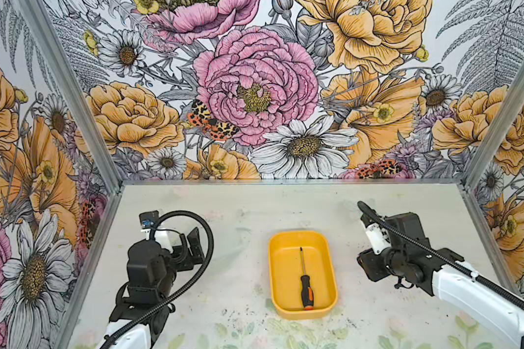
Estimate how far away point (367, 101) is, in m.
1.05
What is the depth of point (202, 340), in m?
0.90
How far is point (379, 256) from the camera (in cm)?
80.4
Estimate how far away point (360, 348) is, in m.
0.89
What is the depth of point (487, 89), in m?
1.03
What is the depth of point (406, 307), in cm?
96.2
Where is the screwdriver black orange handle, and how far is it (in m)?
(307, 299), 0.936 m
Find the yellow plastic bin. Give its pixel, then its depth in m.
(287, 265), 1.044 m
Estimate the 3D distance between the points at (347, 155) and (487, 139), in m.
0.42
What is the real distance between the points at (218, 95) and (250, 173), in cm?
30.6
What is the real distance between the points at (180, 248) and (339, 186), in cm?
67.2
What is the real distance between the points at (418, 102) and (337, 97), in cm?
23.1
